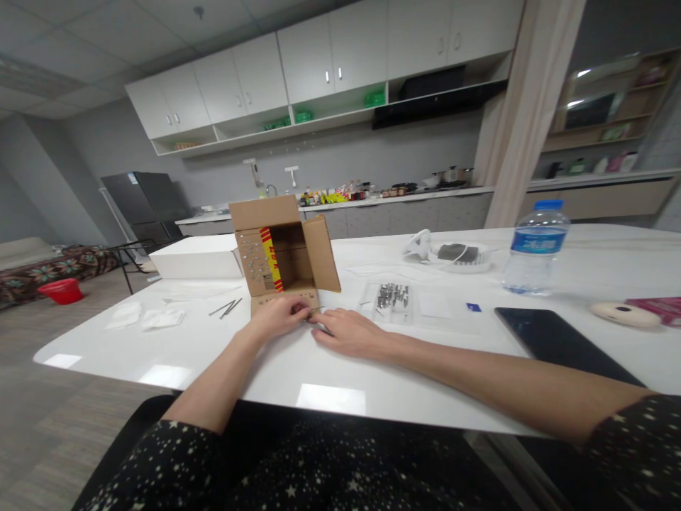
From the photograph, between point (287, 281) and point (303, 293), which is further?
point (287, 281)

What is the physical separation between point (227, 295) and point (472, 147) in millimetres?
2779

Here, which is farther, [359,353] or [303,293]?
[303,293]

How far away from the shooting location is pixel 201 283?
2.232 ft

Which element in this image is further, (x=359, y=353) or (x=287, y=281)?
(x=287, y=281)

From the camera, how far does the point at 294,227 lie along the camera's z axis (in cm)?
61.1

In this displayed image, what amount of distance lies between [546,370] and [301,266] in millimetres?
481

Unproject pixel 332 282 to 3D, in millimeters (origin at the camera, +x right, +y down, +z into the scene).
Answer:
(-18, 70, 436)

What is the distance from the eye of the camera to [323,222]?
41.3 cm

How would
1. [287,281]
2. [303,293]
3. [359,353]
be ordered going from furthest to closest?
1. [287,281]
2. [303,293]
3. [359,353]

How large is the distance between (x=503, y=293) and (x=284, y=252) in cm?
50.1

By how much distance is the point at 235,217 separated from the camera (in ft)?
1.482

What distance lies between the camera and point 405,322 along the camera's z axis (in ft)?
1.428

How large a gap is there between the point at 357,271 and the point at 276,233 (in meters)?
0.279

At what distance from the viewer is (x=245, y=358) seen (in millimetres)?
296

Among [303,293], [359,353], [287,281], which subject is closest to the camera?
[359,353]

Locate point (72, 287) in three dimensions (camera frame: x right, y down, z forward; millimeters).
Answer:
(-3096, 500, 2016)

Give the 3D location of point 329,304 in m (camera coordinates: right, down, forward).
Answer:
(-0.029, 0.147, 0.498)

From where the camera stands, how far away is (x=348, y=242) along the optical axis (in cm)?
91.5

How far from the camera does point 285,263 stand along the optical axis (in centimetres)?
60.5

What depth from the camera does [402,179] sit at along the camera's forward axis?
101.05 inches

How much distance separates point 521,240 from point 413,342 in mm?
339

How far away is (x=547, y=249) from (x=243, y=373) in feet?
1.860
